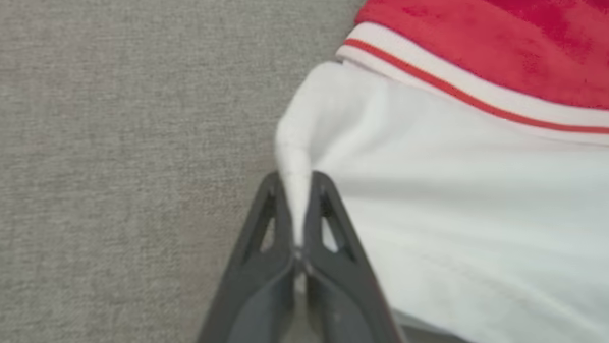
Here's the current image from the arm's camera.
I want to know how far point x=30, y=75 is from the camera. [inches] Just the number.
6.4
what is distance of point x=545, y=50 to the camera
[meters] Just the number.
0.176
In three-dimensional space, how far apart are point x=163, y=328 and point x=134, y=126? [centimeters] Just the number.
6.4
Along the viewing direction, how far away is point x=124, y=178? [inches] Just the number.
5.7
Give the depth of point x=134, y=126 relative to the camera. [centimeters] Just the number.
15.5
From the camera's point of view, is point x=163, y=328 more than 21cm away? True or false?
false
